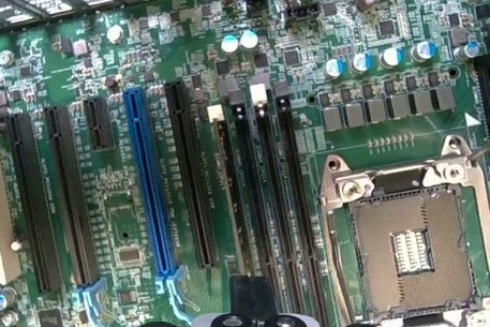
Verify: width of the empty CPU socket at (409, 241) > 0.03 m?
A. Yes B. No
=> A
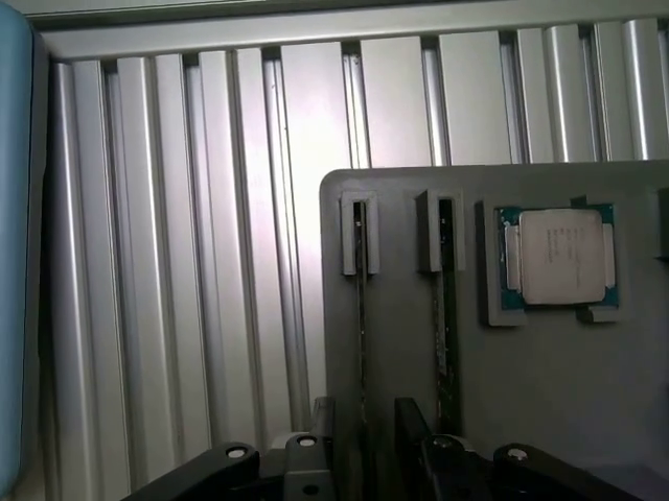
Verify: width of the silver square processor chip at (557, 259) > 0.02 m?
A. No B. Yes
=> B
